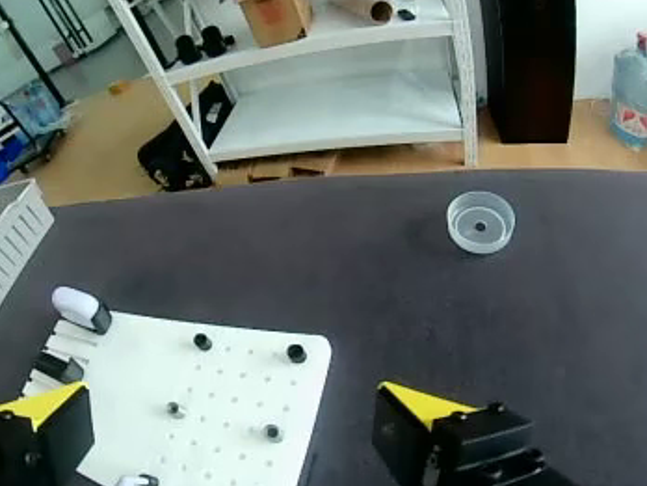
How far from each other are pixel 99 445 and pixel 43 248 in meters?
0.360

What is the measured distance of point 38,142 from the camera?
2.583 meters

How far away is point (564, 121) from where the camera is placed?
1.344 m

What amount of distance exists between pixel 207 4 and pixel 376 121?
3.046 ft

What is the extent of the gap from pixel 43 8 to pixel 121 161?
219.1cm

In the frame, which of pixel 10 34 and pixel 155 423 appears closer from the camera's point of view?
pixel 155 423

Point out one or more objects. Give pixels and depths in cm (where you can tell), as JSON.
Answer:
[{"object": "white earbud case", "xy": [79, 308], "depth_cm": 29.8}, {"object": "small clear dish", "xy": [482, 218]}]

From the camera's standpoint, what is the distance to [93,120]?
115.14 inches

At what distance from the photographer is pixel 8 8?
240.9 cm

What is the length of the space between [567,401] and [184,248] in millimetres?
379

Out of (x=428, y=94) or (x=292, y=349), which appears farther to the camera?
(x=428, y=94)

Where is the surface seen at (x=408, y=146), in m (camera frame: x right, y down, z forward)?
(0.371, -0.409, 1.629)

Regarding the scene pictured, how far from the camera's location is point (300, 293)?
32.6cm

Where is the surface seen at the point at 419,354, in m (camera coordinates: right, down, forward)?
(0.071, 0.078, 0.269)

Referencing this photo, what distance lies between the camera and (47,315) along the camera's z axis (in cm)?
37.5

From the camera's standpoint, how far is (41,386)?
298 millimetres

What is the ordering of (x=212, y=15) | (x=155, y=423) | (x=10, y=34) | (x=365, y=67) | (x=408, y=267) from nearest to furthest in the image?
1. (x=155, y=423)
2. (x=408, y=267)
3. (x=212, y=15)
4. (x=365, y=67)
5. (x=10, y=34)

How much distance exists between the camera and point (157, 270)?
0.382 m
